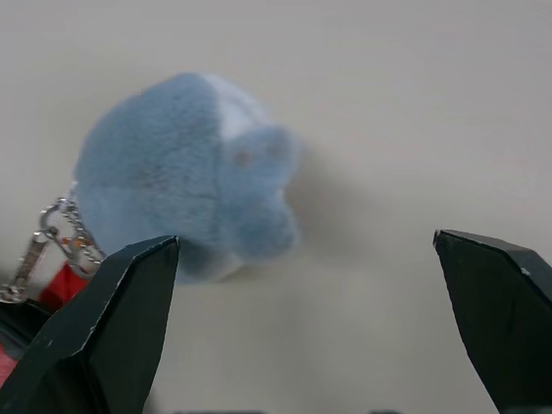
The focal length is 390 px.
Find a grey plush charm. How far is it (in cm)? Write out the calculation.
Location: (189, 161)
Edges: (186, 74), (186, 281)
Size in pixels = 281 - 74 = 207 px
True size ≈ 6.1 cm
Depth = focal length × true size / size in pixels = 390 × 6.1 / 207 = 11.5 cm
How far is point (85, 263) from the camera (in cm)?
16.0
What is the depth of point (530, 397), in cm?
6.8
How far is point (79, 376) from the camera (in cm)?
5.8
